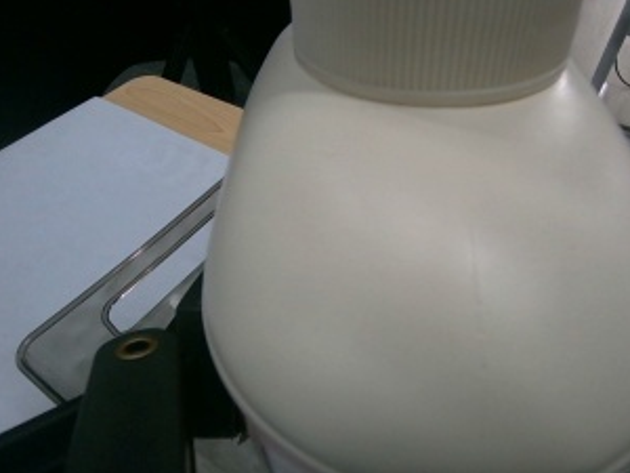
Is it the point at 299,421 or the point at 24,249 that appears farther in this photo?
the point at 24,249

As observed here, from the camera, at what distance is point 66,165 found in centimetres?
39.7

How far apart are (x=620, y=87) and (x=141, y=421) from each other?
1874 mm

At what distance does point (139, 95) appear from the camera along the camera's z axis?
1.593 ft

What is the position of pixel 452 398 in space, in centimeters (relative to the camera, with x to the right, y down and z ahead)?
(1.7, 2.0, 5.5)

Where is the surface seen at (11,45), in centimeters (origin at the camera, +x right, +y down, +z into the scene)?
(-69.1, -43.8, 110.1)

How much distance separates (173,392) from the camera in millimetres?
70

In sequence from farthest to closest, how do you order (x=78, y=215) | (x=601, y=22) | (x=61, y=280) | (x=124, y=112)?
(x=601, y=22) > (x=124, y=112) > (x=78, y=215) > (x=61, y=280)

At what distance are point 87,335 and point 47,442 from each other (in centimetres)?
16.5

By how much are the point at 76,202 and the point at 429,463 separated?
37.2cm

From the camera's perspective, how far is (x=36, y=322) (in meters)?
0.300

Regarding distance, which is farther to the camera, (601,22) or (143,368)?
(601,22)

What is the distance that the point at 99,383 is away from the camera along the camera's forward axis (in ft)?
0.238

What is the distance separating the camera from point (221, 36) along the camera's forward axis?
144.0cm

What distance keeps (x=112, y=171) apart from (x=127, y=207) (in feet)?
0.152

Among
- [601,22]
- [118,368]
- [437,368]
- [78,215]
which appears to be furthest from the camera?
[601,22]

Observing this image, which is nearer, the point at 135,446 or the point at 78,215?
the point at 135,446

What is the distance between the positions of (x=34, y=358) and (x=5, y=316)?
128 mm

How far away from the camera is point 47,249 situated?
0.339m

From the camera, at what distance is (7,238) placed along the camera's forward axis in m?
0.348

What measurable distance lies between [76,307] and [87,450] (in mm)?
174

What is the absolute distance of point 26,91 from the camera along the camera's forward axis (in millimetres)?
1165

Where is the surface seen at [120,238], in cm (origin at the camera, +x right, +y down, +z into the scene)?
(-13.9, 0.1, 34.2)
